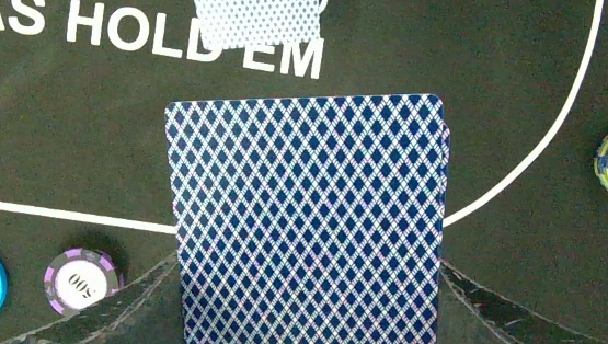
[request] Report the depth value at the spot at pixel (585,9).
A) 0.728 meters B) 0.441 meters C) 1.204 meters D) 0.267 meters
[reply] D
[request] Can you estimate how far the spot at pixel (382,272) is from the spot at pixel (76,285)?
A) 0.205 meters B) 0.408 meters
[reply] A
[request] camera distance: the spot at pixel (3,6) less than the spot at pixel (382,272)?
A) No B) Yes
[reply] A
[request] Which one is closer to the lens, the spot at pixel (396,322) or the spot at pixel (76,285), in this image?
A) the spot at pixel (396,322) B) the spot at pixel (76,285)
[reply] A
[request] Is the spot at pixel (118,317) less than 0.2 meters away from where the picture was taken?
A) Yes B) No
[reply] A
